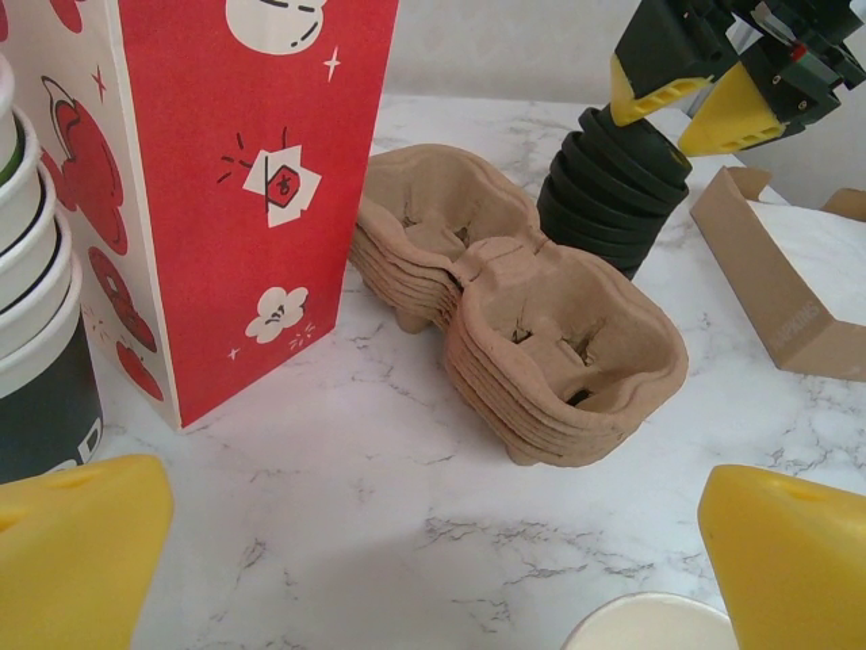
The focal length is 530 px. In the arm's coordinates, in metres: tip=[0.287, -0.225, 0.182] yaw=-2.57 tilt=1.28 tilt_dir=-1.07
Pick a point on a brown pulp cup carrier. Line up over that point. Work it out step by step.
Brown pulp cup carrier: at (560, 352)
Going straight down, the gripper lands: below the picture
Offset right in the picture ≈ 0.103 m
Offset up in the picture ≈ 0.154 m
Picture right, in the arm's axes = (cos(yaw), sin(yaw)) = (cos(-2.57), sin(-2.57)) = (-0.841, -0.541)
Picture up, in the arm's axes = (-sin(yaw), cos(yaw)) = (0.541, -0.841)
Move = offset right × picture right + offset up × picture up = 0.103 × (-0.841, -0.541) + 0.154 × (0.541, -0.841) = (-0.003, -0.185) m
Target = tip + move = (0.287, -0.225) + (-0.003, -0.185) = (0.284, -0.410) m
Distance to move = √((-0.003)² + (-0.185)²) = 0.185 m
Lined up already (within 0.02 m)? 0.185 ≥ 0.02, so no
